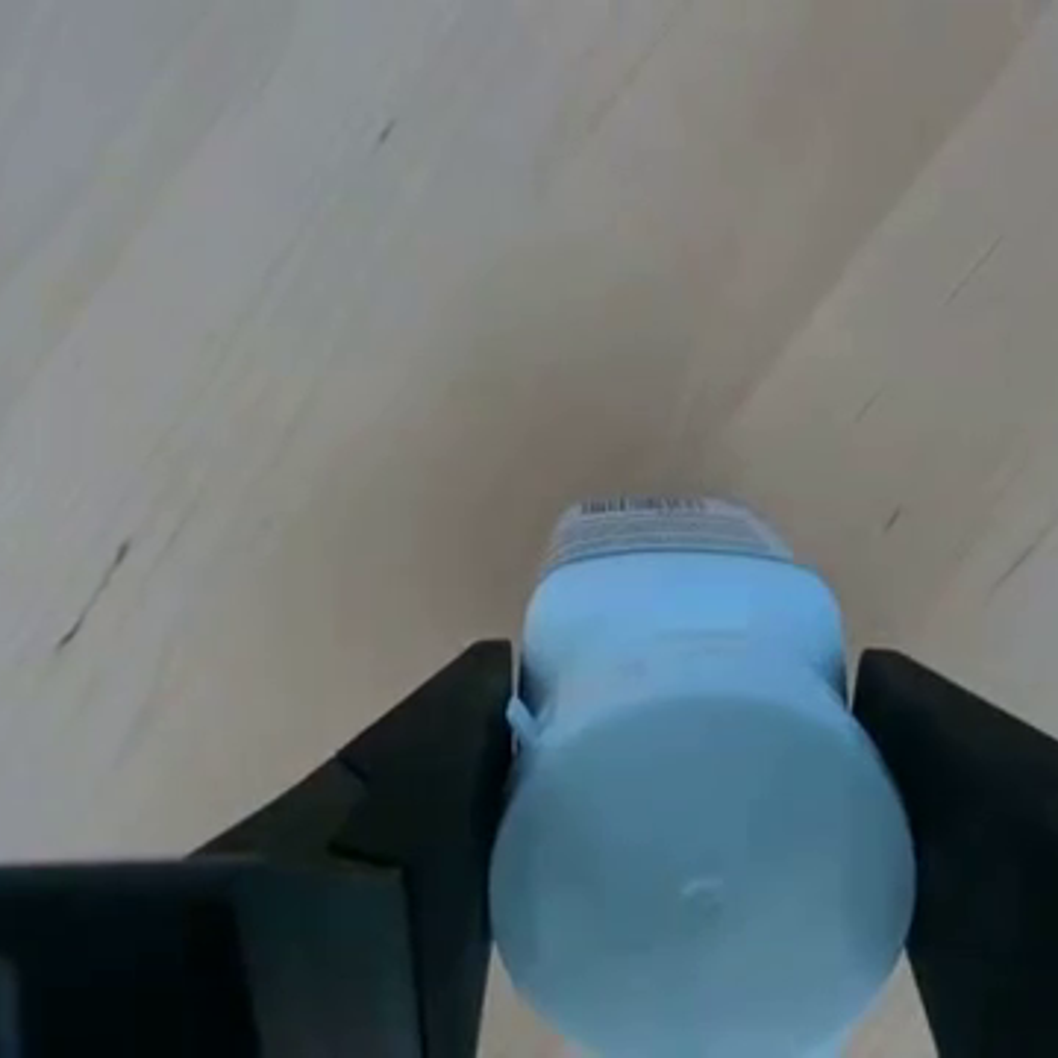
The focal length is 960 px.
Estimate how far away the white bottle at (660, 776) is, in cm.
8.2
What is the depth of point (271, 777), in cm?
16.4
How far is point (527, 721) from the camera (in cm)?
9.2
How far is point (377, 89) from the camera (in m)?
0.147
